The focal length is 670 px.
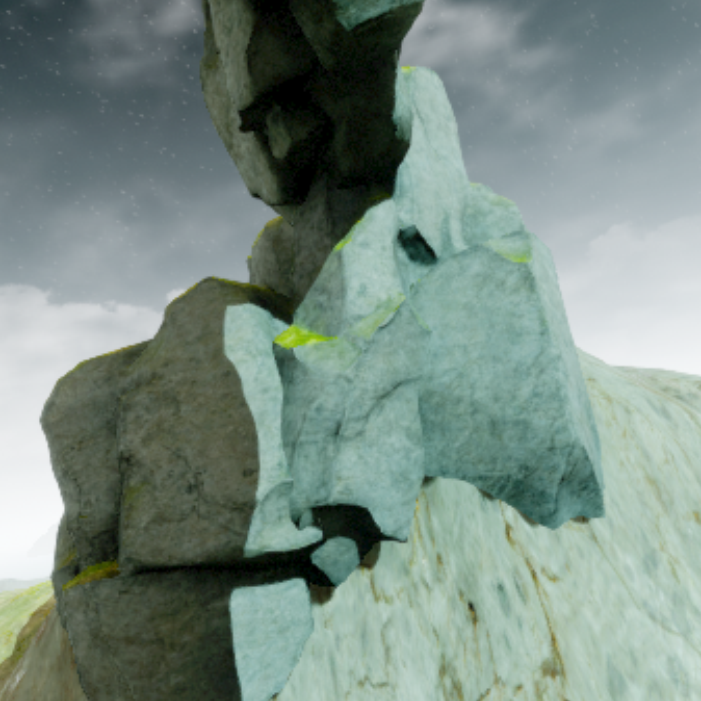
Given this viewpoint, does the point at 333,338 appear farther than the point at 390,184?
No

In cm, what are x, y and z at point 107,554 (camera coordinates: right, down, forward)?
(-551, 461, 1439)

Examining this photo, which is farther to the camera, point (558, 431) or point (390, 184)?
point (390, 184)

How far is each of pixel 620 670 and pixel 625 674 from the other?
10cm

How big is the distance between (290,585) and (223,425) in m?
3.87

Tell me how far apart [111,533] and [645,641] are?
11.5 metres

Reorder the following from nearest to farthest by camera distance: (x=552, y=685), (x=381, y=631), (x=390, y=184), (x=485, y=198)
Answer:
(x=552, y=685) → (x=381, y=631) → (x=390, y=184) → (x=485, y=198)

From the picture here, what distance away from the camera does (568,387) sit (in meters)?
14.2

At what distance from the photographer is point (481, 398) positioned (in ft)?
47.2

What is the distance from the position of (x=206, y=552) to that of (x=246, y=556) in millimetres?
826

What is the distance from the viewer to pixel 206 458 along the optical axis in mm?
13926

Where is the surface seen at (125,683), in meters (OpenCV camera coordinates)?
(-4.56, 6.75, 12.82)

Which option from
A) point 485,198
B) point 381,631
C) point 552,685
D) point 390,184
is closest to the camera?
point 552,685

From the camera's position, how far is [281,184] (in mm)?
15985

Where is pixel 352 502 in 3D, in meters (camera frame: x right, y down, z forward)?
(0.00, 3.19, 13.76)

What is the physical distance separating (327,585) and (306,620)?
0.92 metres

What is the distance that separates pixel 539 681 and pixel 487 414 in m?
5.27

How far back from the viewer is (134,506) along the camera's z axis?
13.7 m

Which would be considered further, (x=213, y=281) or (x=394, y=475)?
(x=213, y=281)

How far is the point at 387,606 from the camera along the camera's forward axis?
559 inches

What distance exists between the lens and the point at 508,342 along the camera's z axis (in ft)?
47.3

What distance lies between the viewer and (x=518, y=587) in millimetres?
13700

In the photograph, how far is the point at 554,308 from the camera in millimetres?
14935
